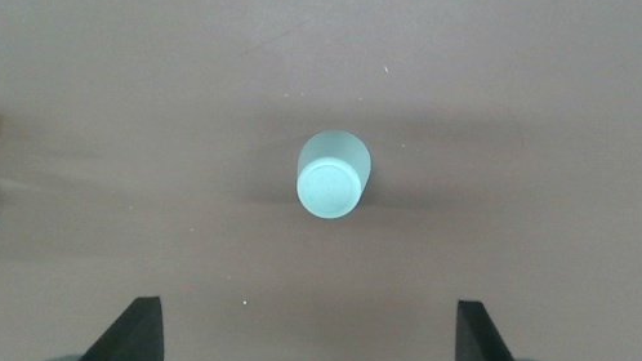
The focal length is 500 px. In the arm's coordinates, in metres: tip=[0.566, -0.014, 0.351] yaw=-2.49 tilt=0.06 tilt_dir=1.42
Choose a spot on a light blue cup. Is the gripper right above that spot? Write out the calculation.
Light blue cup: at (334, 160)
Going straight down, the gripper lands at: (346, 139)
Offset right in the image ≈ -0.009 m
Offset up in the image ≈ -0.008 m
Image right, in the arm's axes = (cos(yaw), sin(yaw)) = (cos(-2.49), sin(-2.49)) = (-0.795, -0.606)
Image up, in the arm's axes = (-sin(yaw), cos(yaw)) = (0.606, -0.795)
Move = offset right × image right + offset up × image up = -0.009 × (-0.795, -0.606) + (-0.008) × (0.606, -0.795) = (0.002, 0.012) m
Target = tip + move = (0.566, -0.014) + (0.002, 0.012) = (0.568, -0.002) m
Distance to move = √(0.002² + 0.012²) = 0.012 m
Lined up (within 0.02 m)? 0.012 < 0.02, so yes
